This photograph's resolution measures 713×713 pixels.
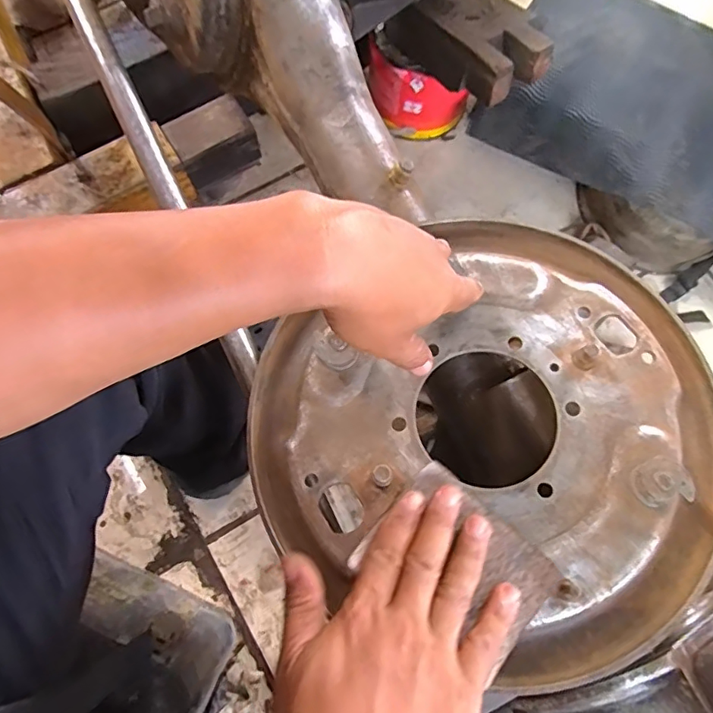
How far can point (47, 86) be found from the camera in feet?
2.01

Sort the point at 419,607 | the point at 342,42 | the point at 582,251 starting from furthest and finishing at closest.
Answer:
the point at 342,42 → the point at 582,251 → the point at 419,607

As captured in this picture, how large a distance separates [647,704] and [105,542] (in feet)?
1.95

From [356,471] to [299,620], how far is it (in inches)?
3.62

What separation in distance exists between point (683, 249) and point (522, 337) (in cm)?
48.4

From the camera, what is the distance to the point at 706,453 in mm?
343

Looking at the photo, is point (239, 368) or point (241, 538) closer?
point (239, 368)

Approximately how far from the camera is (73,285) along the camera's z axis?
205mm

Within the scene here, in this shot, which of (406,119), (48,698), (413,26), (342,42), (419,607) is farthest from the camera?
(406,119)

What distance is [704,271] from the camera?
72.6 centimetres

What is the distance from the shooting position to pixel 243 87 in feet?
1.67

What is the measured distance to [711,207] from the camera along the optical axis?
2.150 ft

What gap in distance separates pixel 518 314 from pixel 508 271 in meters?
0.03

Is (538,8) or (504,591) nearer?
(504,591)

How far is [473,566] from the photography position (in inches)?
11.78

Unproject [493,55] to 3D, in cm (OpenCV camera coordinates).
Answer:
(14.8, -32.4, 57.0)

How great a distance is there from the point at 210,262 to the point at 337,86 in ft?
0.93

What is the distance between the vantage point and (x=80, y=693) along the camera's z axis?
330mm

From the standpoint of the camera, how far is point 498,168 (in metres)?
0.79

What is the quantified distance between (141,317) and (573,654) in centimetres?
29.9

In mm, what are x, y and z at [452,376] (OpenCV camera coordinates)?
(73, 15, 403)

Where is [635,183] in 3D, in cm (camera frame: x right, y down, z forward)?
(35.1, -21.7, 66.5)
